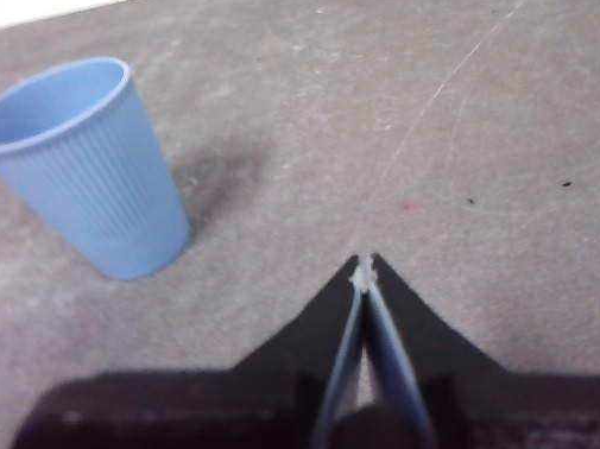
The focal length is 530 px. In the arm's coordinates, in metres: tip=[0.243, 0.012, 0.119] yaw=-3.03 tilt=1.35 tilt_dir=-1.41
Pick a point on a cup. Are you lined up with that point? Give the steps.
Cup: at (89, 168)
Going straight down, the gripper lands: below the picture
Offset right in the picture ≈ -0.140 m
Offset up in the picture ≈ 0.116 m
Picture right, in the arm's axes = (cos(yaw), sin(yaw)) = (cos(-3.03), sin(-3.03)) = (-0.994, -0.111)
Picture up, in the arm's axes = (-sin(yaw), cos(yaw)) = (0.111, -0.994)
Move = offset right × picture right + offset up × picture up = -0.140 × (-0.994, -0.111) + 0.116 × (0.111, -0.994) = (0.152, -0.100) m
New position = tip + move = (0.243, 0.012) + (0.152, -0.100) = (0.395, -0.088) m
Length of the move = √(0.152² + (-0.100)²) = 0.182 m
Lined up (within 0.02 m)? 0.182 ≥ 0.02, so no
